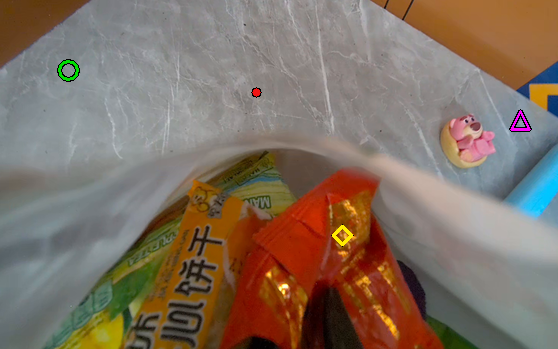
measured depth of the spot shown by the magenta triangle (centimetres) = 32
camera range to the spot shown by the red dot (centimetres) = 34
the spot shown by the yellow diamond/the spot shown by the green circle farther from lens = spot shown by the green circle
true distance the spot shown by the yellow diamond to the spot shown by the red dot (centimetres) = 28
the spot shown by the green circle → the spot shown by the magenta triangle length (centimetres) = 62
